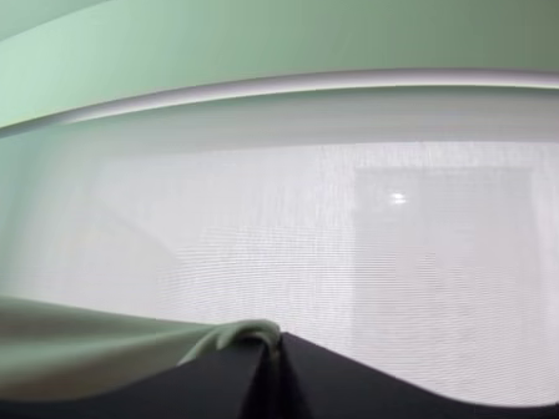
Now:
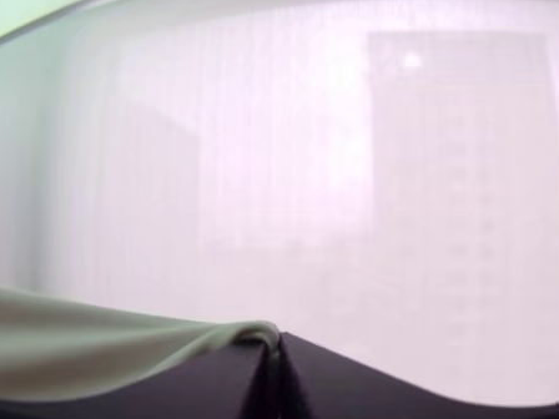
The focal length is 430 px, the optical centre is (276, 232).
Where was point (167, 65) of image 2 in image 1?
[152, 205]
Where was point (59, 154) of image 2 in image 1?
[24, 283]
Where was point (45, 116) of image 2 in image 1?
[15, 237]
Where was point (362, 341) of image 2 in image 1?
out of view
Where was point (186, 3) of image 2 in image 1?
[181, 133]
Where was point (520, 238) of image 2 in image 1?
hidden
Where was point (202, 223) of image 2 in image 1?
hidden
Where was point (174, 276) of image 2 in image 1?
out of view
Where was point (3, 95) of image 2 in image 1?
out of view
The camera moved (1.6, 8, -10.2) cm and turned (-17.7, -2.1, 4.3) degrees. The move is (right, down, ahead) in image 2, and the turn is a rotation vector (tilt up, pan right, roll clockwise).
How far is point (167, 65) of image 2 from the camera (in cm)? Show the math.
In image 1: (152, 205)
Lens distortion: too large to triangulate
Estimated depth: about 79.5 cm
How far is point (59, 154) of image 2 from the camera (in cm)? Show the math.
In image 1: (24, 283)
Lens distortion: too large to triangulate
Estimated depth: about 86.3 cm
